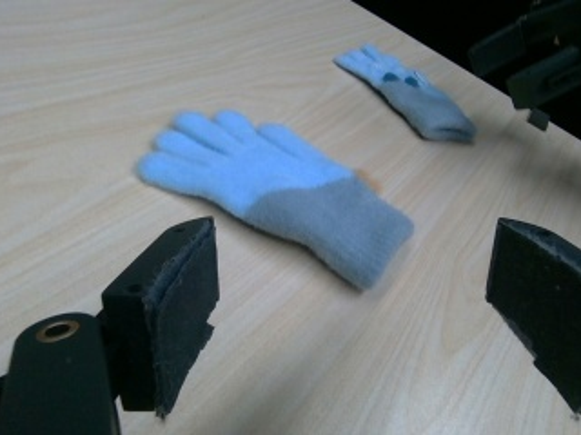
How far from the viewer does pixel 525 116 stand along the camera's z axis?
15.27 inches

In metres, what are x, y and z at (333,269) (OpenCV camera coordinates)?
(0.020, 0.024, 0.182)

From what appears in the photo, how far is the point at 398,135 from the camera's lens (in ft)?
0.941

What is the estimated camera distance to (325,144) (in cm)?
25.1

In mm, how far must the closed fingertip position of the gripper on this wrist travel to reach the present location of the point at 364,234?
67

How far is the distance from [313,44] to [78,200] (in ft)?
0.844

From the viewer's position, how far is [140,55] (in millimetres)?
258

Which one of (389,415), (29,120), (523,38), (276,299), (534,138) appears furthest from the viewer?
(534,138)

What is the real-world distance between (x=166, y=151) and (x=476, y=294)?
173 millimetres

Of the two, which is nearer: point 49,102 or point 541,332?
point 541,332

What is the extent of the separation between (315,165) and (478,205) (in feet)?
0.393

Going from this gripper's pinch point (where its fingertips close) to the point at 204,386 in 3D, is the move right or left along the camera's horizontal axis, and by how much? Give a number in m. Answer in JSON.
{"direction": "left", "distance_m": 0.047}

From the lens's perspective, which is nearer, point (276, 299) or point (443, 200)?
point (276, 299)

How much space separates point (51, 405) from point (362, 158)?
0.224 meters

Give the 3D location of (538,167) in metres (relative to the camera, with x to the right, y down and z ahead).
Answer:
(0.211, -0.043, 0.319)

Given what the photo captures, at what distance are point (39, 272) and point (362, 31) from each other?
0.378m

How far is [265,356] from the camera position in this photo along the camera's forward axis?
0.146 meters

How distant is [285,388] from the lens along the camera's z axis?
14.0 centimetres

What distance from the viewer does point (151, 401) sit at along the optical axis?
69 millimetres

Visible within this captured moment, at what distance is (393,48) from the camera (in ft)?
1.332

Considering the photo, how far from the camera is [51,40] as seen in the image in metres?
0.241

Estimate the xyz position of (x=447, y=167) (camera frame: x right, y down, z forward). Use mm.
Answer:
(113, -36, 275)

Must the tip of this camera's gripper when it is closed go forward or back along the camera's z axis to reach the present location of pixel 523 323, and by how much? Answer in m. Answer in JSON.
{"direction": "back", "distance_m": 0.030}

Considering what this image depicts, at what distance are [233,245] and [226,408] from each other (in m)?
0.068

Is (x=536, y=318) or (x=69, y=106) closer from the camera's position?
(x=536, y=318)

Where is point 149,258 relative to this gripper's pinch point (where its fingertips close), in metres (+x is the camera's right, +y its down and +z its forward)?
(-0.044, 0.000, -0.036)

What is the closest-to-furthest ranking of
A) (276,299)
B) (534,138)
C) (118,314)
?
(118,314), (276,299), (534,138)
